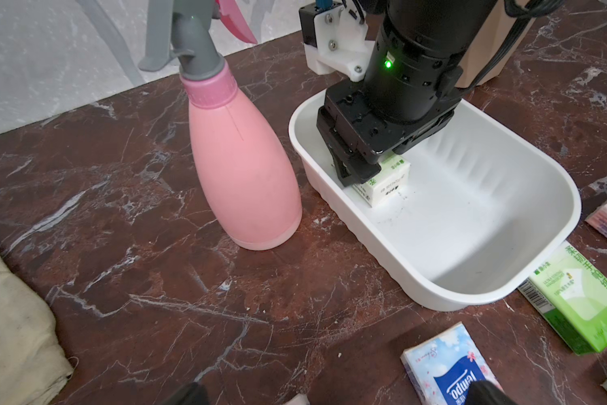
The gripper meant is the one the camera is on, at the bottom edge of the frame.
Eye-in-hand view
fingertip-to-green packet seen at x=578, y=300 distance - 22.3 centimeters.
